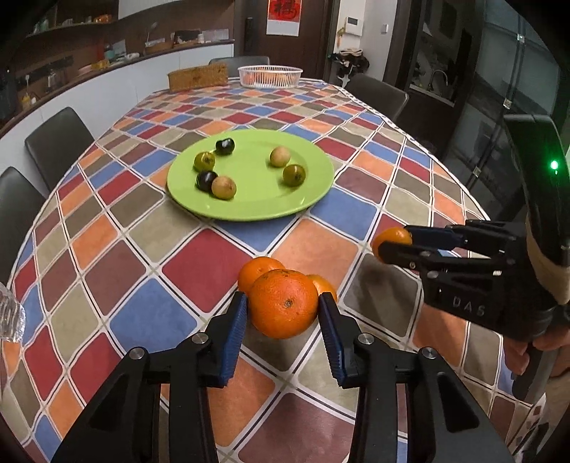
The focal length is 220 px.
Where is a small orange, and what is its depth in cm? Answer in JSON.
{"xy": [284, 298], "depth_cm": 10.9}
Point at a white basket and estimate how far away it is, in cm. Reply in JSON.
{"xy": [264, 76], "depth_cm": 63.5}
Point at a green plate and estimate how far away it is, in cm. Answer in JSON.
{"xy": [262, 196], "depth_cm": 25.0}
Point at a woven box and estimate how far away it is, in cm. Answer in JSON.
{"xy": [212, 74], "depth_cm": 66.5}
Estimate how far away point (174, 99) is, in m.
0.585
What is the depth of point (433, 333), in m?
0.159
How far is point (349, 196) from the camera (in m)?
0.269
